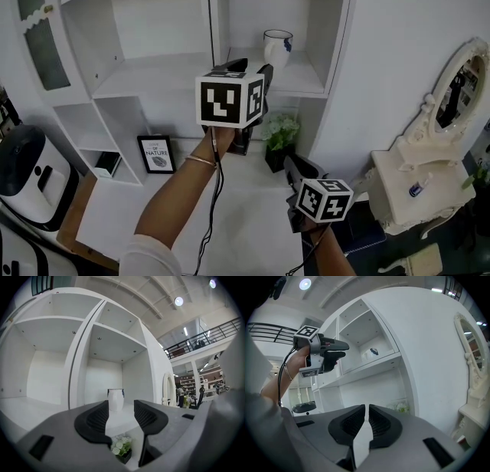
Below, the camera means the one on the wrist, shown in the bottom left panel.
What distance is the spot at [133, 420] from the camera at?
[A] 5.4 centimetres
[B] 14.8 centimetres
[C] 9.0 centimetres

[B] 14.8 centimetres

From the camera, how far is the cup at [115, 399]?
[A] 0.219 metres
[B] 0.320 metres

[A] 0.219 metres

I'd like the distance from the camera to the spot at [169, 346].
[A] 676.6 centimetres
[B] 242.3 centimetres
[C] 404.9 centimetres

[C] 404.9 centimetres

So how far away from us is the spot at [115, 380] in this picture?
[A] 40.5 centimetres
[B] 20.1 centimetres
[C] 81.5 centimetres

[A] 40.5 centimetres

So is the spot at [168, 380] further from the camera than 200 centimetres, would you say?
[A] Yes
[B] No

[B] No

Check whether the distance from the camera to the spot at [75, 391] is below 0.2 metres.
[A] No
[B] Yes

[B] Yes

